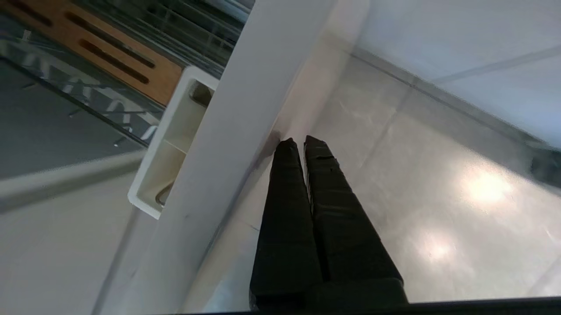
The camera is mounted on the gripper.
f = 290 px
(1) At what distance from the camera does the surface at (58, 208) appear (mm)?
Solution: 309 millimeters.
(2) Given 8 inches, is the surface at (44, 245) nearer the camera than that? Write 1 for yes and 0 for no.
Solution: 0
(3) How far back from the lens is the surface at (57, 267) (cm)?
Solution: 33 centimeters.
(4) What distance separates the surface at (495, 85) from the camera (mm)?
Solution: 446 millimeters.
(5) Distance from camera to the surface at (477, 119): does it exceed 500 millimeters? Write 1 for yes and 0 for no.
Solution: 1
